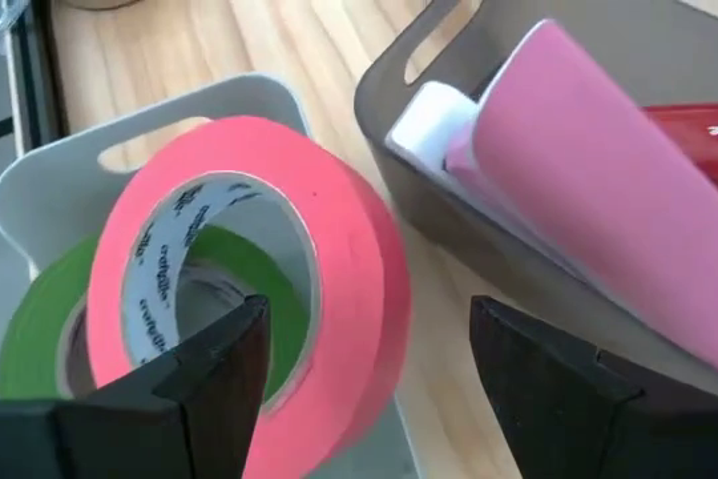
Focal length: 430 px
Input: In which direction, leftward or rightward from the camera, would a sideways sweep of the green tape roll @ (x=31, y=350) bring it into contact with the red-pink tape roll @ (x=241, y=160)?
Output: Rightward
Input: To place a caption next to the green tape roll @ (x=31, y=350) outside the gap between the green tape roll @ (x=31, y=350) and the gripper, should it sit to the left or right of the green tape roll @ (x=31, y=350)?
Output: Left
